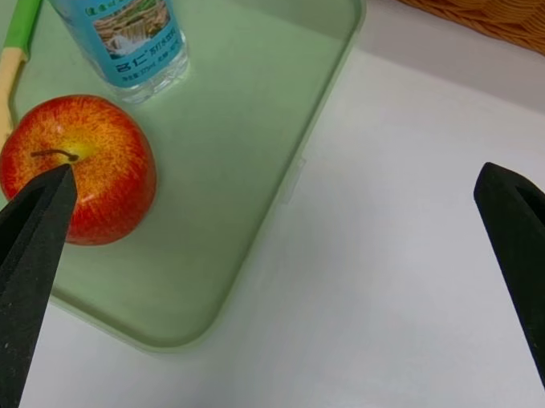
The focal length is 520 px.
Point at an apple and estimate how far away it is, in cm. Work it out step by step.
Location: (76, 130)
Edge pixels: (20, 122), (146, 212)
Apparent span = √((146 - 20)² + (212 - 122)²) = 155 px
Real span ≈ 7.8 cm
Depth = focal length · real span / apparent span = 520 · 7.8 / 155 = 26.2 cm
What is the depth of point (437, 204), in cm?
30.2
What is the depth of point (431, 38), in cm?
33.5
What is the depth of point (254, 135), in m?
0.323
